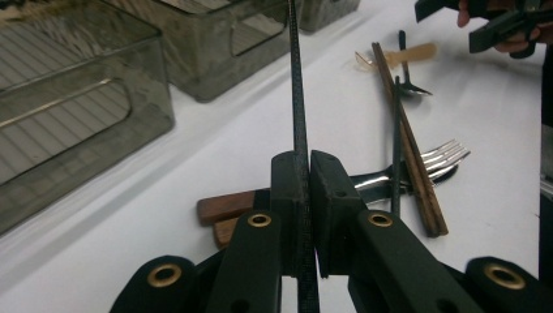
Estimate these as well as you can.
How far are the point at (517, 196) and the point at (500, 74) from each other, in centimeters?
Just about 20.6 cm.
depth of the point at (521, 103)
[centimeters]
Estimated at 31.2 cm.
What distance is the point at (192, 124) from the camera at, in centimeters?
Maybe 23.1 cm.
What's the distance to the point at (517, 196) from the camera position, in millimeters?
I'd say 221 mm.
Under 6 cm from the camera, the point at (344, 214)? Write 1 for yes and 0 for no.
0
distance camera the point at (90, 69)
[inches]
Roughly 5.8 in from the viewpoint.
